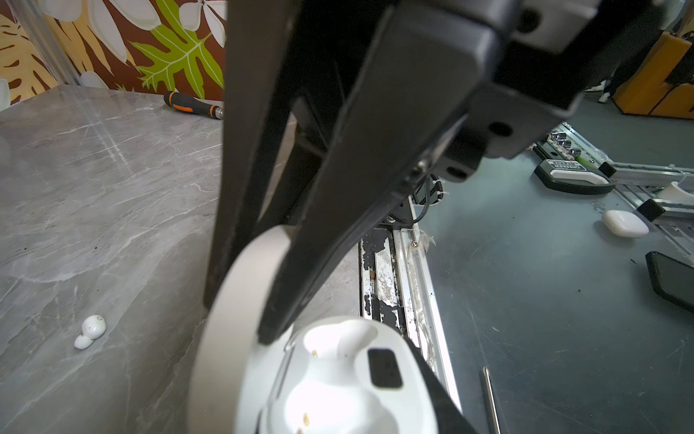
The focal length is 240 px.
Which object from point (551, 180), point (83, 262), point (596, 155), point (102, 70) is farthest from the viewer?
point (102, 70)

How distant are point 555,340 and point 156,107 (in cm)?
79.6

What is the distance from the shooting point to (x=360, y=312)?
0.276m

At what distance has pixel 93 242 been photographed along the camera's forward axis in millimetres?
302

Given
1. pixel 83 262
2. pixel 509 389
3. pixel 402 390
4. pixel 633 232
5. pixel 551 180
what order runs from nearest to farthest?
pixel 402 390
pixel 509 389
pixel 83 262
pixel 633 232
pixel 551 180

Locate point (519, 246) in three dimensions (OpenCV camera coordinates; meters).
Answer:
(0.262, 0.044, 0.364)

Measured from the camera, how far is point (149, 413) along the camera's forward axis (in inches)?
7.84

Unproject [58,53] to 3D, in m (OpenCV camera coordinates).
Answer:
(-0.683, -0.358, 0.577)

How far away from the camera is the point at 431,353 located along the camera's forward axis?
0.822 feet

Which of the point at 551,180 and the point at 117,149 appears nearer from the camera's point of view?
the point at 117,149

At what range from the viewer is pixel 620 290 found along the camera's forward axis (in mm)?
326

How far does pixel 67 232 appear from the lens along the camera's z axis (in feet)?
1.010

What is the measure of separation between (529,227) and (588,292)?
109 millimetres

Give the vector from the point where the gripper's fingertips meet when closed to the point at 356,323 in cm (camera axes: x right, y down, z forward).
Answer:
(0.4, -1.7, -1.2)

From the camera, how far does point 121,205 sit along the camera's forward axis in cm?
34.6

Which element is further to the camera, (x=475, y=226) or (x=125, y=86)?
(x=125, y=86)

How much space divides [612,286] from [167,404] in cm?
53.1

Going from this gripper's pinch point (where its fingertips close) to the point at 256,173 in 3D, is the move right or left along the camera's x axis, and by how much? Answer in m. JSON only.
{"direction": "left", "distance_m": 0.021}

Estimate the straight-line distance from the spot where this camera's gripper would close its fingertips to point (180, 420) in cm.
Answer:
20.1

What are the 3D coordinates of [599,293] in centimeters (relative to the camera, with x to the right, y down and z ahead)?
(33.5, 9.8, 32.0)

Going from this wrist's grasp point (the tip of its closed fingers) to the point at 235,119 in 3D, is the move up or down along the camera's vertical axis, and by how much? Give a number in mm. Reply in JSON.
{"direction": "up", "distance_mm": 71}

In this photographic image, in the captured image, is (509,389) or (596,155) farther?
(596,155)

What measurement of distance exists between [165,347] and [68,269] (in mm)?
159

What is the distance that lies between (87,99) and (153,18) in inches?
8.78

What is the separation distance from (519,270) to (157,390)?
0.427 m

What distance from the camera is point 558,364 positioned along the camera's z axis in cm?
25.6

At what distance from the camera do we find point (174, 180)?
0.391 meters
